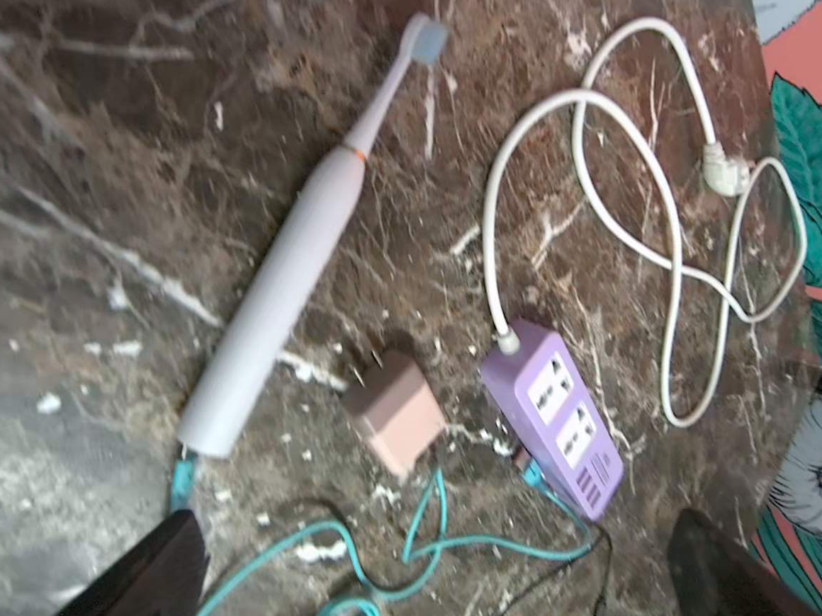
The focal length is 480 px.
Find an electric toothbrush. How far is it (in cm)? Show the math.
Pixel: (239, 369)
Endpoints: (196, 451), (425, 16)
Span in the image = √((425 - 196)² + (451 - 16)²) = 492 px
Actual span ≈ 20.9 cm
Distance from the camera = focal length · actual span / span in the image = 480 · 20.9 / 492 = 20.4 cm
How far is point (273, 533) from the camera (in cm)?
24.1
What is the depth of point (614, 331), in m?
0.398
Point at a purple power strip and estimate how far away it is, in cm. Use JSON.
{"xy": [536, 386], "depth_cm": 29.9}
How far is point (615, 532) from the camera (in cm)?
44.6
